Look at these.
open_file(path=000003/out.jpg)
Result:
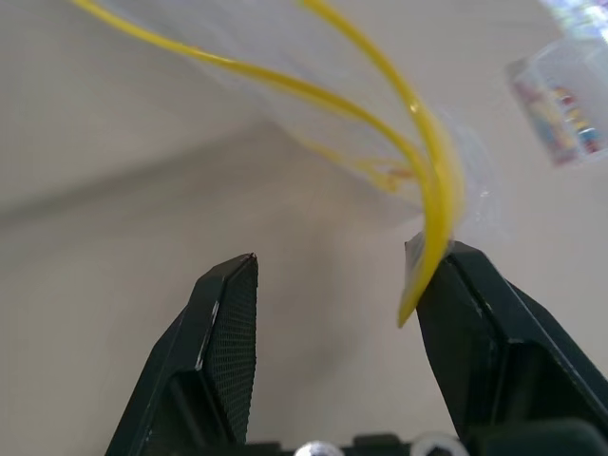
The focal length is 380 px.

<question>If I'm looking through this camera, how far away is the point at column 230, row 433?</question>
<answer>7.0 cm</answer>
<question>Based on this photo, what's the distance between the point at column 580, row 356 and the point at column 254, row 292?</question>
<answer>6.6 cm</answer>
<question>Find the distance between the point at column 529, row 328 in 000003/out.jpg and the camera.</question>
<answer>6.2 cm</answer>
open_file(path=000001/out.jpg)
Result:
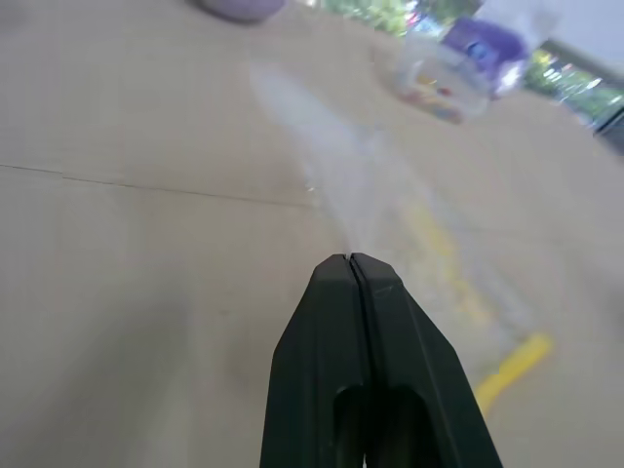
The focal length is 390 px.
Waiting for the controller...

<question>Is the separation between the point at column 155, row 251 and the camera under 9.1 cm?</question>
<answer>No</answer>
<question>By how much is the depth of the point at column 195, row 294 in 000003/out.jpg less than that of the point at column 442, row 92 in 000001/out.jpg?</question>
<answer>32.8 cm</answer>
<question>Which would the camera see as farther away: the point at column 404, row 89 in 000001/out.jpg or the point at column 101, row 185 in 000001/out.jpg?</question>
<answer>The point at column 404, row 89 in 000001/out.jpg</answer>
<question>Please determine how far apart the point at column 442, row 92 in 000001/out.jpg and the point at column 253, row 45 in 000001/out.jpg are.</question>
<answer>20.7 cm</answer>
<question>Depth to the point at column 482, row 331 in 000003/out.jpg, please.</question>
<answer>6.4 cm</answer>
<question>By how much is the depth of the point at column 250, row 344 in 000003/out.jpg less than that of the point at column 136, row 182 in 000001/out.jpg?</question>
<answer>9.2 cm</answer>
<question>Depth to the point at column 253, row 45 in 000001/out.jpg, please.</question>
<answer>30.5 cm</answer>
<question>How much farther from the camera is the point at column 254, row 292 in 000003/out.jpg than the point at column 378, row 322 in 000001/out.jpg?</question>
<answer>2.8 cm</answer>
